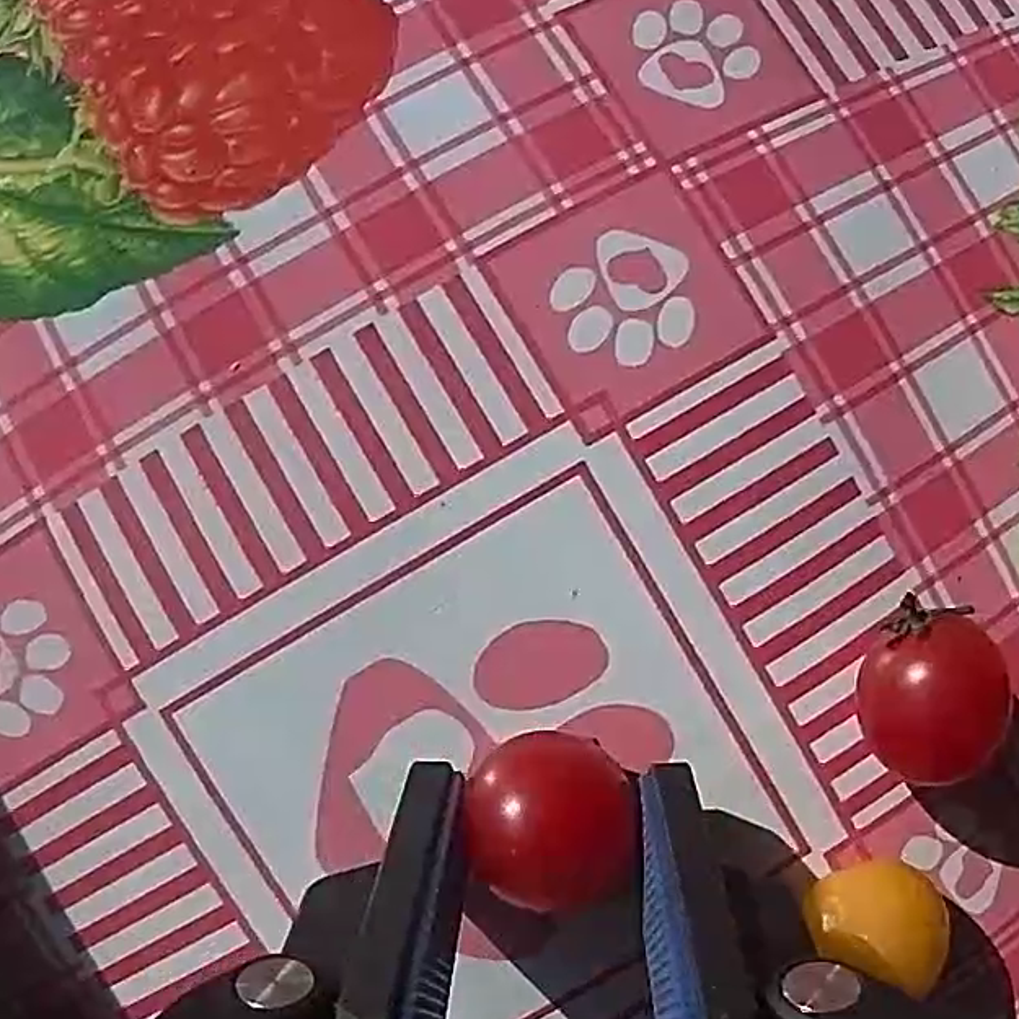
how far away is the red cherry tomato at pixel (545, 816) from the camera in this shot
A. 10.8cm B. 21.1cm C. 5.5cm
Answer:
A
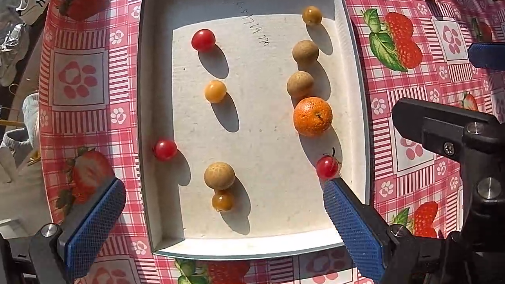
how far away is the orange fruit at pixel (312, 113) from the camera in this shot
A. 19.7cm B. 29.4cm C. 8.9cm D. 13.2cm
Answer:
A
